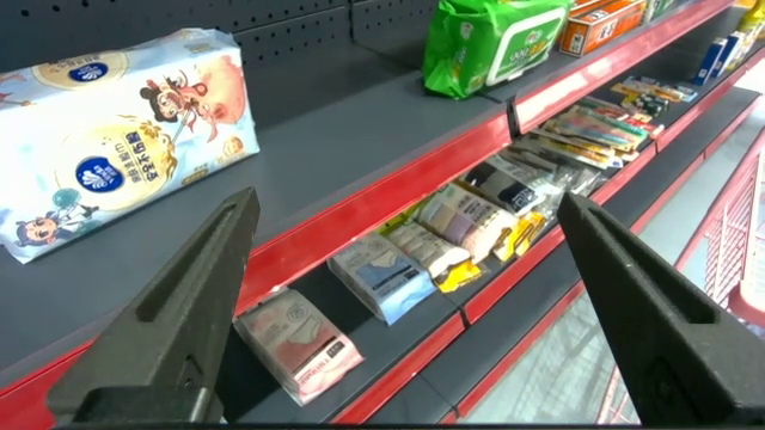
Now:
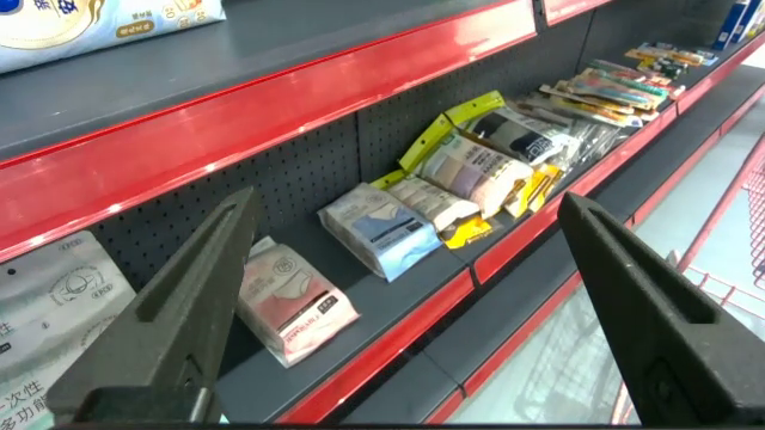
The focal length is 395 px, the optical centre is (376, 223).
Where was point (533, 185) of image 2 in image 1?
[519, 232]
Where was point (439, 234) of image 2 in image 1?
[433, 280]
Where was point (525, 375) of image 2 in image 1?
[514, 396]
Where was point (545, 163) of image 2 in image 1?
[530, 211]
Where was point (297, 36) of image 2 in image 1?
[318, 184]
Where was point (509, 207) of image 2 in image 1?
[497, 251]
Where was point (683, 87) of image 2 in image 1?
[661, 127]
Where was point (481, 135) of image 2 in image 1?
[472, 183]
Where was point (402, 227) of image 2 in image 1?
[400, 275]
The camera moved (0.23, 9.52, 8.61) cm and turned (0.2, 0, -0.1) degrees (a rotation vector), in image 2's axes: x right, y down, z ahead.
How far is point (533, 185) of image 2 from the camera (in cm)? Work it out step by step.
In image 1: (519, 232)
Lens distortion: small
With the camera's turn undone = (519, 232) rotated by (-0.2, 0, 0.1) degrees = (519, 234)
Shift in y = 234 − 185 = 49 px
Pixels from centre = 234 − 223 = 11 px
Depth = (focal length × move down − pixels from centre × move ahead) / shift = (395 × 9.52 − 11 × 8.61) / 49 = (3760.4 − 94.71) / 49 = 3665.69 / 49 = 74.8 cm
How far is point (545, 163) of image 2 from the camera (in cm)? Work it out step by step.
In image 1: (530, 211)
Lens distortion: small
With the camera's turn undone = (530, 211) rotated by (-0.2, 0, 0.1) degrees = (530, 213)
Shift in y = 213 − 163 = 50 px
Pixels from centre = 213 − 223 = -10 px
Depth = (focal length × move down − pixels from centre × move ahead) / shift = (395 × 9.52 − (-10) × 8.61) / 50 = (3760.4 − (-86.1)) / 50 = 3846.5 / 50 = 76.9 cm
